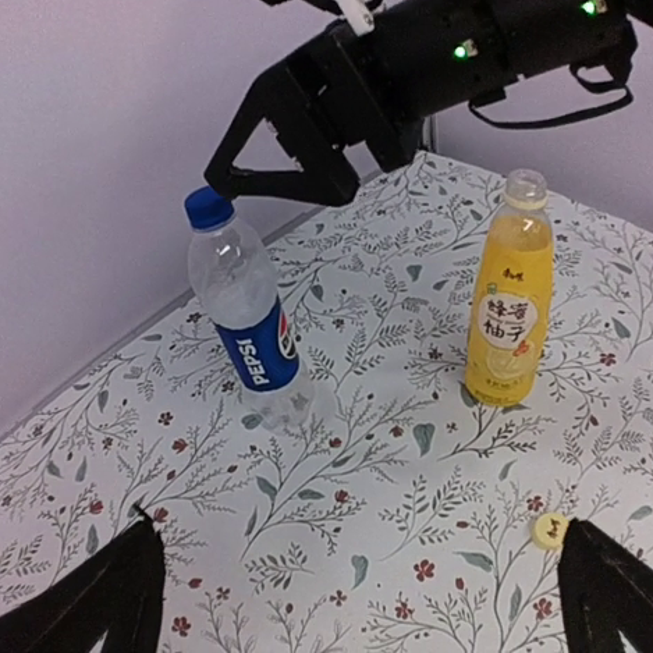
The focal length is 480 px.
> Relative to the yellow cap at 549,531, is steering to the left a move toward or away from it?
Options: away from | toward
away from
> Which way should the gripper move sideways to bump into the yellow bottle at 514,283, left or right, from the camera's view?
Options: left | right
right
